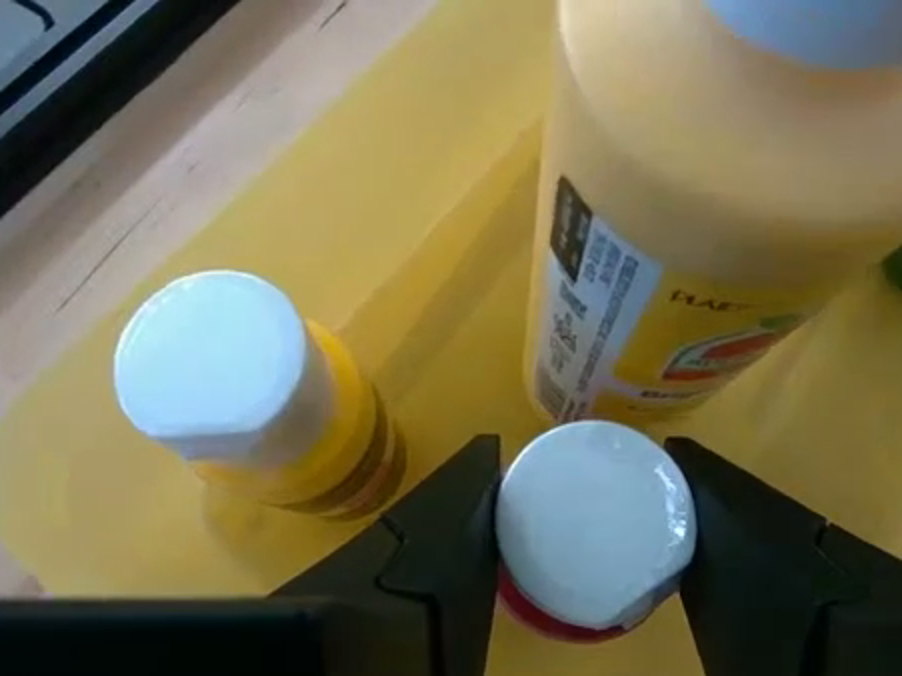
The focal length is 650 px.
> Taking horizontal pixel position as a number rising toward the right, does the large yellow bottle @ (773,127) score lower than the white cap @ (595,511)?
A) no B) yes
A)
> Cropping away the upper part of the picture bit by bit, which of the large yellow bottle @ (773,127) or the small yellow bottle @ (245,389) is the last to remain?
A) the small yellow bottle B) the large yellow bottle
A)
> Which direction should a lid resting on the large yellow bottle @ (773,127) be shifted in the image to cover the small yellow bottle @ (245,389) instead, left or right?
A) left B) right
A)
> Turning the picture 90 degrees anticlockwise into portrait, which half would hold the small yellow bottle @ (245,389), the top or bottom?
A) top B) bottom
B)
> In image coordinates where y increases downward, which object has the smaller y value: the large yellow bottle @ (773,127) or the white cap @ (595,511)?
A) the white cap B) the large yellow bottle
B)
> If the white cap @ (595,511) were dragged vertically to the bottom of the photo, would the bottom-left quarter contain it?
A) yes B) no
B)
